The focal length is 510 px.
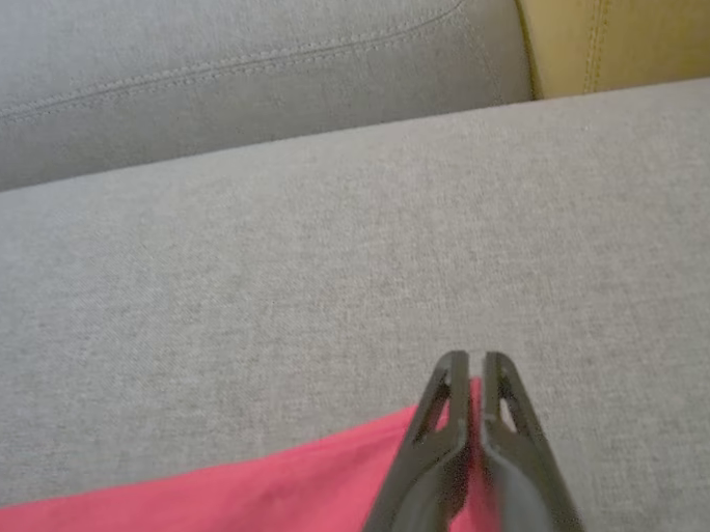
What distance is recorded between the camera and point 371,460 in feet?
0.448

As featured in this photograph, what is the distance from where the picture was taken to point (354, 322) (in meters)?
0.179

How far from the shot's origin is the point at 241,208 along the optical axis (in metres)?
0.237

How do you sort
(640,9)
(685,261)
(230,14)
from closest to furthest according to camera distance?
(685,261)
(640,9)
(230,14)

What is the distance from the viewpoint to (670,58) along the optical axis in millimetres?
299

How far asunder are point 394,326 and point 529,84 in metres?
0.306

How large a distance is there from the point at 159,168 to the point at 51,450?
5.73 inches

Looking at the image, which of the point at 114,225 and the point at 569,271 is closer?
the point at 569,271

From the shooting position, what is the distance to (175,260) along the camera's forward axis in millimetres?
222

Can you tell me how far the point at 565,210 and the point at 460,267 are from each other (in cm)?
4.8

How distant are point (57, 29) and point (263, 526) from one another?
0.399 m

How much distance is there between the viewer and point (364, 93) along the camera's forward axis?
0.373m

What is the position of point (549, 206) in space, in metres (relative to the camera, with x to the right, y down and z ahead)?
(0.075, -0.024, 0.192)

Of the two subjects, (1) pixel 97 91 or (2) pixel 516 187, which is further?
(1) pixel 97 91

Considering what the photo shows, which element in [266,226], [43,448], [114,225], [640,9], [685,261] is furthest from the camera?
[640,9]

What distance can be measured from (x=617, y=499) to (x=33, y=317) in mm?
219

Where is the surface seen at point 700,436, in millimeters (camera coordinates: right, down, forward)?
(97, 48, 125)

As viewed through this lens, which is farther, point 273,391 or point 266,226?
point 266,226

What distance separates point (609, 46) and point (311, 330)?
26.8 centimetres

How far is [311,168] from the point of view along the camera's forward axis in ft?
0.814

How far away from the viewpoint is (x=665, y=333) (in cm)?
14.6

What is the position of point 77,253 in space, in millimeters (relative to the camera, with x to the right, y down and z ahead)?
(-113, -4, 243)

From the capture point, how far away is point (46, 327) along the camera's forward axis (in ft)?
0.712
